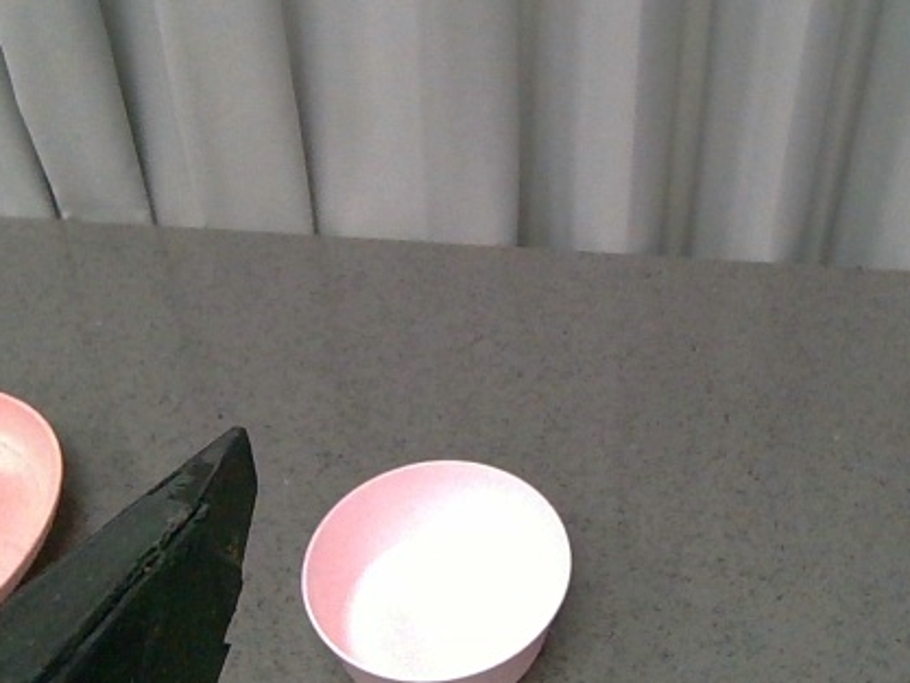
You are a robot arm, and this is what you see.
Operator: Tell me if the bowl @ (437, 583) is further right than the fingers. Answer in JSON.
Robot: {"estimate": false}
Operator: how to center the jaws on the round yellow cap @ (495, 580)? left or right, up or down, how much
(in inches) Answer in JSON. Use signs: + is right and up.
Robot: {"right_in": null, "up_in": null}
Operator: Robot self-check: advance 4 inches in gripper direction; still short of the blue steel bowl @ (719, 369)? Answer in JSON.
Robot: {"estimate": null}
